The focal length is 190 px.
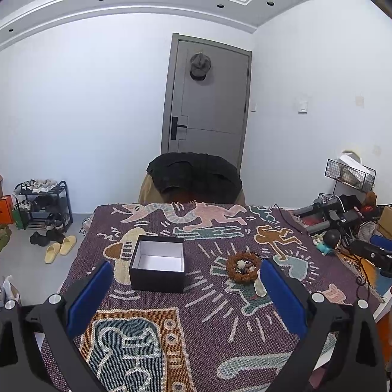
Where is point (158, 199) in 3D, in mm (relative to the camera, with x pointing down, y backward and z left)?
(16, -820, 167)

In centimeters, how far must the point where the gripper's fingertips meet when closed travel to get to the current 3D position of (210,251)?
36.3

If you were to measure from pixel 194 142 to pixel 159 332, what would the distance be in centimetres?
179.4

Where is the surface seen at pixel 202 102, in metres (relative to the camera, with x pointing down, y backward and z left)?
(-0.947, -1.717, -0.074)

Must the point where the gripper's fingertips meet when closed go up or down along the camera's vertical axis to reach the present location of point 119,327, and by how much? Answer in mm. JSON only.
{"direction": "down", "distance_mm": 176}

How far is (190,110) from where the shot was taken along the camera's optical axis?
1718 mm

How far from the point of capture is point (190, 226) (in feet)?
1.943

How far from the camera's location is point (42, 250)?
123.3 cm

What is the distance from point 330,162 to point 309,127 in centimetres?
41.0

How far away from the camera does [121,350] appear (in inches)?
7.47

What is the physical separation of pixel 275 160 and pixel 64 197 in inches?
82.75

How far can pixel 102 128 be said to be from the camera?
1.560 m

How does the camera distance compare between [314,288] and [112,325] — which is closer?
[112,325]

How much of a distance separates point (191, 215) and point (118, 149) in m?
1.382

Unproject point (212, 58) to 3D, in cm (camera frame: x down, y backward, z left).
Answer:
(-143.9, -153.7, -19.2)

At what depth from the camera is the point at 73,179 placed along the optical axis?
64.79 inches

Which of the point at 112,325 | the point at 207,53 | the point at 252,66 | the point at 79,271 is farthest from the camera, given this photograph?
the point at 252,66

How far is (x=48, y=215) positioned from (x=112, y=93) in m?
1.455

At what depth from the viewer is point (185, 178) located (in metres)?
0.861

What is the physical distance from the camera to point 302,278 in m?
0.386

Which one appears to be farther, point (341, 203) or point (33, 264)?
point (33, 264)

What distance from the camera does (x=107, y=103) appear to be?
1483 mm

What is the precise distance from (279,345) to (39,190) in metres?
2.064

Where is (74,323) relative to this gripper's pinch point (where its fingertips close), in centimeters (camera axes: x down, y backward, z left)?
(1.4, 7.4, 4.8)

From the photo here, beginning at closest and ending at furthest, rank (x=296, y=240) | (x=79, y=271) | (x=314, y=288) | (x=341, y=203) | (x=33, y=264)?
(x=79, y=271) < (x=314, y=288) < (x=296, y=240) < (x=341, y=203) < (x=33, y=264)

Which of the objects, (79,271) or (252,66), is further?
(252,66)

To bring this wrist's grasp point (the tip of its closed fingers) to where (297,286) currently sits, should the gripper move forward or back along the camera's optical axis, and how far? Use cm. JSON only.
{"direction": "back", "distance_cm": 5.0}
